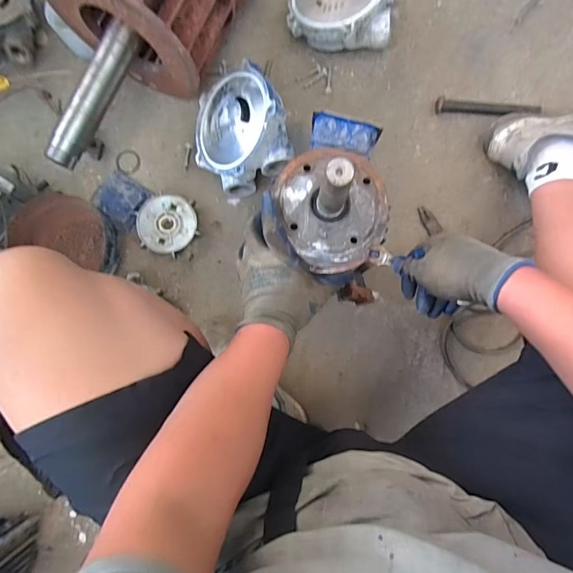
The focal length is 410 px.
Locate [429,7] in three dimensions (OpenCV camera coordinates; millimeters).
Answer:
(317, -618, 944)

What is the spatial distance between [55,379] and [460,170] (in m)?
0.855

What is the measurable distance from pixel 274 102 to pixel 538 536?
730 millimetres

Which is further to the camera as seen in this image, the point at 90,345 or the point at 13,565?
the point at 13,565

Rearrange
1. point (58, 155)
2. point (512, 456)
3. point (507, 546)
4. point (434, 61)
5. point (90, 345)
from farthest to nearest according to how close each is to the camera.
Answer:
1. point (434, 61)
2. point (58, 155)
3. point (512, 456)
4. point (90, 345)
5. point (507, 546)

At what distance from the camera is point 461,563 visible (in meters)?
0.277

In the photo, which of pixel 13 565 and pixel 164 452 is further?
pixel 13 565

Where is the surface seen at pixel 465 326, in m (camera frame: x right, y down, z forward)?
(0.376, 0.086, 0.862)

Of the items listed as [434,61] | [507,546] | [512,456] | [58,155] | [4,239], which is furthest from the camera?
[434,61]

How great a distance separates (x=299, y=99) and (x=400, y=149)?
24.4 centimetres

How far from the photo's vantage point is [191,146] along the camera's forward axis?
2.947 feet

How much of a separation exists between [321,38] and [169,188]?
43.0 centimetres

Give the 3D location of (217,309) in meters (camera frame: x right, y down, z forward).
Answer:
(-0.149, 0.052, 0.892)

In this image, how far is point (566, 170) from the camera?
0.768m

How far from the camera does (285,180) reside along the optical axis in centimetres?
52.7

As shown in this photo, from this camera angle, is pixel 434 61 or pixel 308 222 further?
pixel 434 61

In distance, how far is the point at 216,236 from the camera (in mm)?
888

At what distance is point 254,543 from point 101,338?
0.229 m

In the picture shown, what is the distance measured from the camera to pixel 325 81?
3.013ft

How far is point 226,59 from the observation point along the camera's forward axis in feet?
3.052

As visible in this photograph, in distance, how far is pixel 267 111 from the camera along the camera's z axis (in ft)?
2.459

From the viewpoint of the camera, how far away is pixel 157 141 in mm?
920

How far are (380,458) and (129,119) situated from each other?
2.838ft
